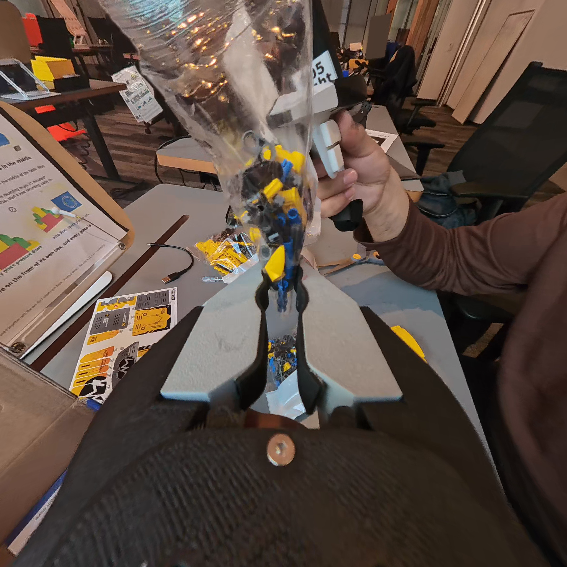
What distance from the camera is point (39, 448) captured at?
0.22 metres

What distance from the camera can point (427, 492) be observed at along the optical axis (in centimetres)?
4.4

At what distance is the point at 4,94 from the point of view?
125.4 centimetres

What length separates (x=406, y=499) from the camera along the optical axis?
0.04 metres

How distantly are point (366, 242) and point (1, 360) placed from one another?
433mm

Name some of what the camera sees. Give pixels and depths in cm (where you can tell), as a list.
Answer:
- USB cable (182,272)
- grey table (172,214): 61.2 cm
- instruction board (46,221): 32.5 cm
- sticker sheet (122,337): 36.1 cm

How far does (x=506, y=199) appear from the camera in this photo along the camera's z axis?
78.6 centimetres

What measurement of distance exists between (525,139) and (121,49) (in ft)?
13.97

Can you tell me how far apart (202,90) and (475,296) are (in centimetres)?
53.9

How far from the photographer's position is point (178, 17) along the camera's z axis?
0.214ft

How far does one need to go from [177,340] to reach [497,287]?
0.47 metres

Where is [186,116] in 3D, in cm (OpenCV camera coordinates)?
(-3.1, -5.3, 7.5)

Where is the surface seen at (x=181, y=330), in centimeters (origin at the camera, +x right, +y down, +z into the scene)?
(-3.6, 1.7, 8.4)

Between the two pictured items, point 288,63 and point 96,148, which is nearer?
point 288,63

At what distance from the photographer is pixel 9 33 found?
1.18 meters

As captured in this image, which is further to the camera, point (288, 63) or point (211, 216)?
point (211, 216)

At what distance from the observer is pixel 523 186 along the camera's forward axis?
2.933 feet

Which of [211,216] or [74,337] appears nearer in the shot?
[74,337]
